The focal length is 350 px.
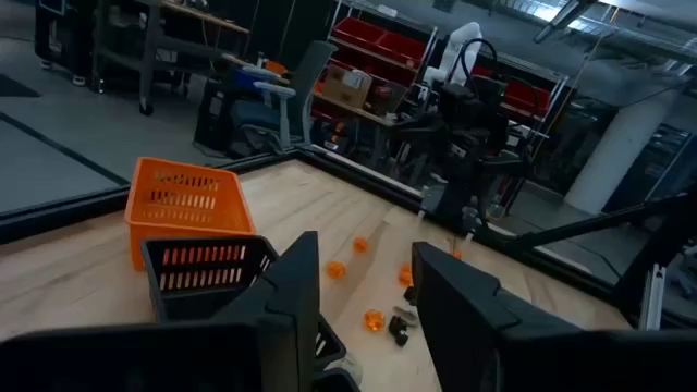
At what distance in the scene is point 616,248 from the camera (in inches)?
144.09

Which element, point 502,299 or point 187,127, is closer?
point 502,299

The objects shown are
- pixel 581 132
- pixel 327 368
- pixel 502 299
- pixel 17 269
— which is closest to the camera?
pixel 502 299

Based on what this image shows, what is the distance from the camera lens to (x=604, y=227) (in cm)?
67.4

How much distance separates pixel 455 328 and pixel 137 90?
14.694 feet

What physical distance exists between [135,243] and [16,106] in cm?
330.1

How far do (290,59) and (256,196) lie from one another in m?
3.964

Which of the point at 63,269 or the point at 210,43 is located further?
the point at 210,43

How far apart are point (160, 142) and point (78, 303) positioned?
3036mm

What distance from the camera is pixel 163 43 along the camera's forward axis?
3.366m

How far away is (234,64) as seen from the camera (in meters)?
2.910

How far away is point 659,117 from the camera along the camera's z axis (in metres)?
3.997

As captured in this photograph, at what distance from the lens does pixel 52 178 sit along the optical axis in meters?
1.940

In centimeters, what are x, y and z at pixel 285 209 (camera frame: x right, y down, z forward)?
(-10.2, 1.6, 55.4)

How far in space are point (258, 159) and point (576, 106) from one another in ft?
15.208

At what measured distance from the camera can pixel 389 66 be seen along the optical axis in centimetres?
400.2

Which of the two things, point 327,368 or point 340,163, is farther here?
point 340,163

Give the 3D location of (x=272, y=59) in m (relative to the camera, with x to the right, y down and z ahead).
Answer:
(-0.916, -1.646, 4.132)

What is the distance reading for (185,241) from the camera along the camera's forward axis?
0.307 m

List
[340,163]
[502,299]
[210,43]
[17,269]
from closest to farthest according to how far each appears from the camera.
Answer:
[502,299]
[17,269]
[340,163]
[210,43]

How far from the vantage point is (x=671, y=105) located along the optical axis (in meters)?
3.944

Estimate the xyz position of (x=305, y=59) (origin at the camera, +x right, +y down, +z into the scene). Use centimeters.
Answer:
(-33.8, -104.4, 262.3)

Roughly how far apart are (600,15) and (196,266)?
4978mm
